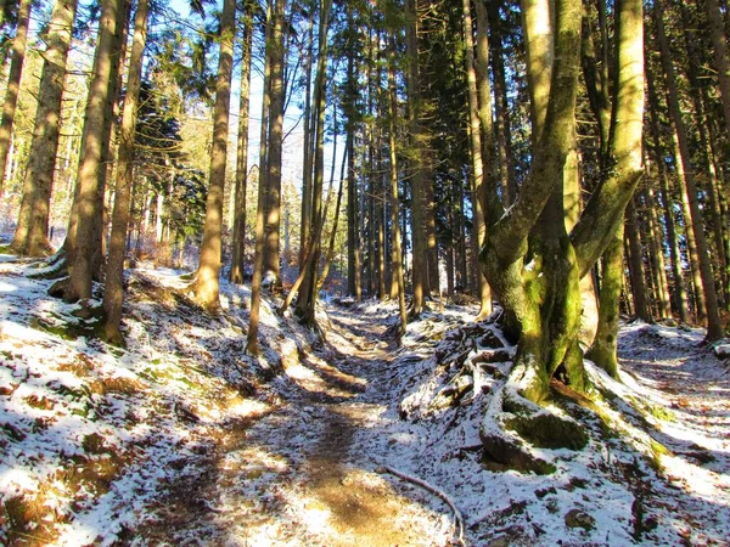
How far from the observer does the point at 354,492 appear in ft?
15.4

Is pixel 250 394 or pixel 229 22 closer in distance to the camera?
pixel 250 394

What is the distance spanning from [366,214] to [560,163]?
115 ft

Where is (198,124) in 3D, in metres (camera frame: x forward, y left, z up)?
(13.44, 5.28, 4.74)

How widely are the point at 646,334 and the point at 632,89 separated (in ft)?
37.0

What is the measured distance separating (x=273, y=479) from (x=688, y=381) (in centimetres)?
956

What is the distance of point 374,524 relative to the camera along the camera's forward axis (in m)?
4.09

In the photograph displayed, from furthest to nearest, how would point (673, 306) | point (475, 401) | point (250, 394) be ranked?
point (673, 306) → point (250, 394) → point (475, 401)

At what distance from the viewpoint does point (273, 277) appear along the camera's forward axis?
1652 cm

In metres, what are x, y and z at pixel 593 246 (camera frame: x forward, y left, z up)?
(5.99, -3.23, 0.39)

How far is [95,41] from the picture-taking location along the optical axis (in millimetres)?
10086

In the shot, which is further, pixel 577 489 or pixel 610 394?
pixel 610 394

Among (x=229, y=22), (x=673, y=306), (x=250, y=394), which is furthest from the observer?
(x=673, y=306)

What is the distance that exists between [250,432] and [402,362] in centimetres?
539

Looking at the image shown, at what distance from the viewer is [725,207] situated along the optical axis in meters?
19.7

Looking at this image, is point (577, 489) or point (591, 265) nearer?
point (577, 489)

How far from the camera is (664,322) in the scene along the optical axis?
16328mm

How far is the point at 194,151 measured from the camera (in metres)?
15.2

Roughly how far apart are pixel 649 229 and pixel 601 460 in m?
21.1

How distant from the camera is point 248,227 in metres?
55.9

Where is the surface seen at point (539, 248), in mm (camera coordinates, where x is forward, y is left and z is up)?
(5891, -2435, 348)

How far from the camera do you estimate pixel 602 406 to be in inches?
214

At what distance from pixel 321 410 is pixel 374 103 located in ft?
38.8
